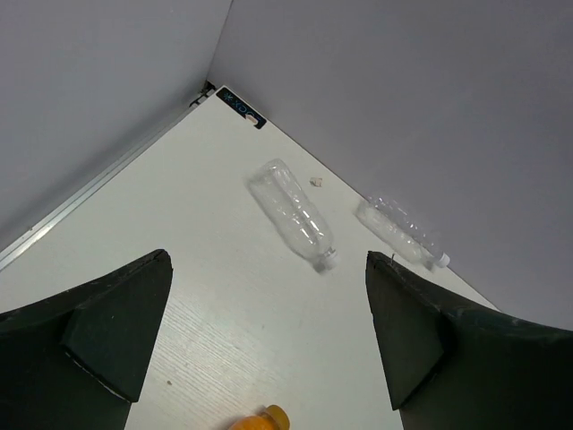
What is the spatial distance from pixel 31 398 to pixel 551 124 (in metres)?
0.622

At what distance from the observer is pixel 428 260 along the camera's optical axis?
741 mm

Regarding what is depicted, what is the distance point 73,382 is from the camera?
8.1 centimetres

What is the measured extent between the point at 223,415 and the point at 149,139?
0.449 meters

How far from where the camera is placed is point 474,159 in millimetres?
571

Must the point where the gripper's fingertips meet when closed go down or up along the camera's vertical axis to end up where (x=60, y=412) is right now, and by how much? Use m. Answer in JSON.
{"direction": "down", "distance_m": 0.027}

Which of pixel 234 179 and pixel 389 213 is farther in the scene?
pixel 389 213

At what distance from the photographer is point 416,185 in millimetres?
660

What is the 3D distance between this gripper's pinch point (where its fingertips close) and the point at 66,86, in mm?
356

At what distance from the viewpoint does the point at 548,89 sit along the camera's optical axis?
1.511 feet

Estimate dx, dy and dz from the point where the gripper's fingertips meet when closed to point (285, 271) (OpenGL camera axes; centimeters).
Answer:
(1.4, -7.3, -44.4)

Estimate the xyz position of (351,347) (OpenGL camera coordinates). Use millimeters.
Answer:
(120, -215, -586)

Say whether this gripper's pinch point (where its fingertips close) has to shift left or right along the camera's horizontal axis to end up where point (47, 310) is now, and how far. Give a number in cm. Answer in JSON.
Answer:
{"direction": "left", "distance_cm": 5.0}

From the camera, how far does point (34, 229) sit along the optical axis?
18.60 inches

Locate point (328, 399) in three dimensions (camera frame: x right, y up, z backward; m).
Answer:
(0.074, -0.276, -0.533)

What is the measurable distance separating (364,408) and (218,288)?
30.0 cm

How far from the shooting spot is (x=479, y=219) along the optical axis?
64.5 centimetres

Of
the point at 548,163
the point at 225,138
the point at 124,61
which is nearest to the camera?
the point at 124,61

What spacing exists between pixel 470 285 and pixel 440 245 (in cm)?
13.1

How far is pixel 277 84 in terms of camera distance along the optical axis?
2.136 feet

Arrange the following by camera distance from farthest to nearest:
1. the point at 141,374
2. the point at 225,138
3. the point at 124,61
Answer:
1. the point at 225,138
2. the point at 124,61
3. the point at 141,374

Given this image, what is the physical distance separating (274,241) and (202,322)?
182 millimetres

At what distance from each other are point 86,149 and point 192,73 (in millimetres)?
245

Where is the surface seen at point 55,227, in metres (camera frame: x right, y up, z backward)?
(-0.305, -0.013, -0.473)

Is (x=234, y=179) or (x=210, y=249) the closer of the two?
(x=210, y=249)

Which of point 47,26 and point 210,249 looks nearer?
point 47,26

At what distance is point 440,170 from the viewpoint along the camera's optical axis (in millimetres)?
614
